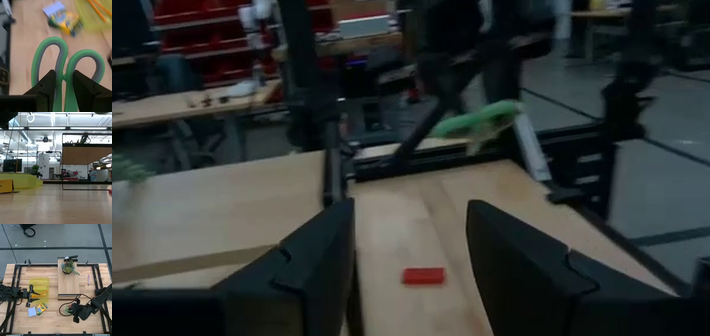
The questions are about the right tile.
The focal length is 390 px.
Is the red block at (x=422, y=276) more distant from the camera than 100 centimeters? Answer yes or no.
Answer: no
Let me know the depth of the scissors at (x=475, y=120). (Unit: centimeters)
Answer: 34.9 centimeters
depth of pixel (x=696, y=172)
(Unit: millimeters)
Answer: 2436 millimeters
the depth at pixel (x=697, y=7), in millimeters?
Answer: 4313 millimeters
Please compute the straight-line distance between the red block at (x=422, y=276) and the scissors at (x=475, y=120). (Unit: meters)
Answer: 0.201 meters
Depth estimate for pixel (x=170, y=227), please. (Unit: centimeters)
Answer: 30.7 centimeters
